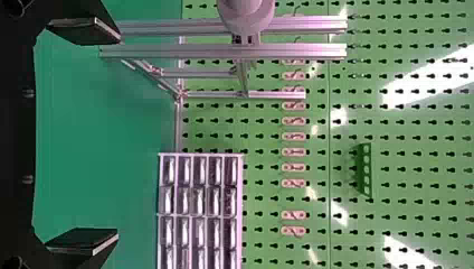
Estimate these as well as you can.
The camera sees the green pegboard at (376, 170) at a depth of seventy-one centimetres.
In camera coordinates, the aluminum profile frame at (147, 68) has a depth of fifty-four centimetres.
